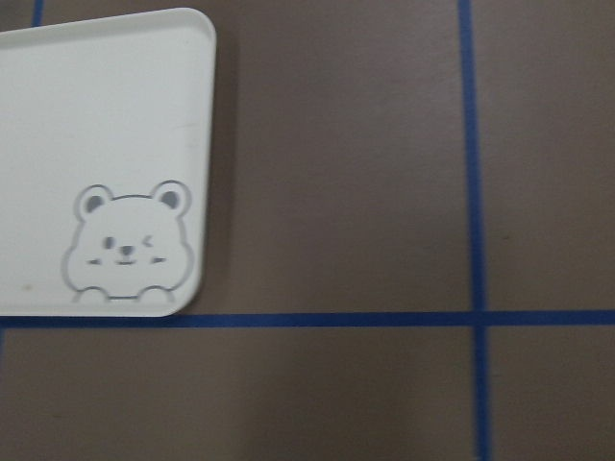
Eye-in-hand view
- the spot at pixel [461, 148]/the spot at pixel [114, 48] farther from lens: the spot at pixel [114, 48]
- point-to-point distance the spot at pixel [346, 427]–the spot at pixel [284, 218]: 16.4 centimeters
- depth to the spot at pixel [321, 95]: 37.3 centimeters
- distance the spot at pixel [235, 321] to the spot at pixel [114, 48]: 28.0 centimeters
